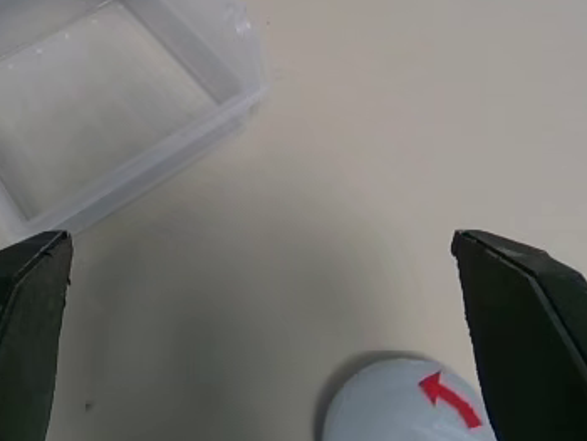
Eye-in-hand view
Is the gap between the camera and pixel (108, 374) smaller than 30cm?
Yes
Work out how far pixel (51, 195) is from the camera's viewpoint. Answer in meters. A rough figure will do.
Estimated at 0.22m.
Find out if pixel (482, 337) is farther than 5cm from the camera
Yes
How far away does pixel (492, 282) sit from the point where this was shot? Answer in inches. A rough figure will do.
About 4in.
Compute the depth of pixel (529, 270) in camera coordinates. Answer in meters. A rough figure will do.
About 0.10m.
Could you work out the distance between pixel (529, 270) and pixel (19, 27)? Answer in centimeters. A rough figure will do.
Looks like 22cm.
